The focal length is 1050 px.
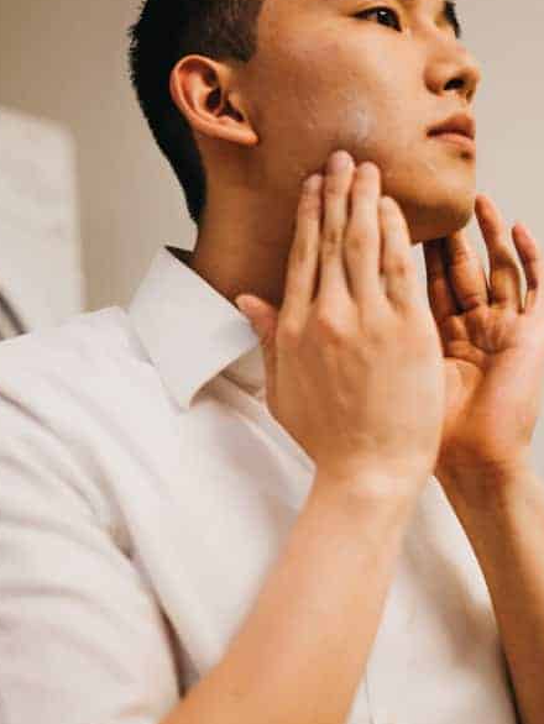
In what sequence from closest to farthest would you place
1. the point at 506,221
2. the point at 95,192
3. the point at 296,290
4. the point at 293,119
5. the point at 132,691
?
the point at 132,691, the point at 296,290, the point at 293,119, the point at 506,221, the point at 95,192

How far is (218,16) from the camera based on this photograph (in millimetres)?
897

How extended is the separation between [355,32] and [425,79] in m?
0.06

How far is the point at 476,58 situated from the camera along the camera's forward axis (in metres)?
1.51

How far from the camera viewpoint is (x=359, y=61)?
2.66 ft

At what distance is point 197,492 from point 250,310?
127 mm

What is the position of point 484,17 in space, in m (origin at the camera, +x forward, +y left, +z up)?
(1.52, -0.30, 0.49)

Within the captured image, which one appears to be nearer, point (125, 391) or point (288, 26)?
point (125, 391)

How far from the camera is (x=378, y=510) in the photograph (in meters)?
0.58

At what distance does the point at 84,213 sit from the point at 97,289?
14 centimetres

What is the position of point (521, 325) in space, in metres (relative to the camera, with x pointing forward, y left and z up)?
(0.86, -0.21, 0.03)

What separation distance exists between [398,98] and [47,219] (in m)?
0.82

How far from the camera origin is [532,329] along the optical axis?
2.82ft

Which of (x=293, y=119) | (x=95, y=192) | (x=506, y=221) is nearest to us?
(x=293, y=119)

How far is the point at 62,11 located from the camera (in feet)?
6.73

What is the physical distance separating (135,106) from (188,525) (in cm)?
137

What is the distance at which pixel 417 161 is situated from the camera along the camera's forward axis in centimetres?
80

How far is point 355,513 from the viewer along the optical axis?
22.7 inches

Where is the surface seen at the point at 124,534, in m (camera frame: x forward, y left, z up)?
(0.64, 0.09, -0.11)

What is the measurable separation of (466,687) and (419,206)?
36 cm

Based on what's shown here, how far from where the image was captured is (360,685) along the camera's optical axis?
0.65 m

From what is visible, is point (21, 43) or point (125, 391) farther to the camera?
point (21, 43)

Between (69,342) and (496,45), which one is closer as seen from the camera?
(69,342)
